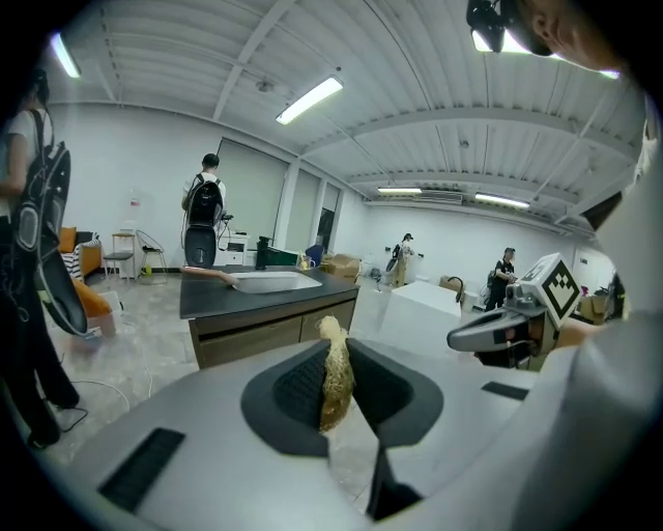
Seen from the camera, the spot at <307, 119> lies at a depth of 2.11m.
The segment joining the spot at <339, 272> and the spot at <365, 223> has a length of 2.73m.
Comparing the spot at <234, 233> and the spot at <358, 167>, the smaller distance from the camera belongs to the spot at <234, 233>.
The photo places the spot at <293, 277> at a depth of 0.66m.
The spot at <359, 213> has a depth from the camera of 5.26m.
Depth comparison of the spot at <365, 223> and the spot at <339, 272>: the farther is the spot at <365, 223>.
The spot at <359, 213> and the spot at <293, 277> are 5.06m apart.
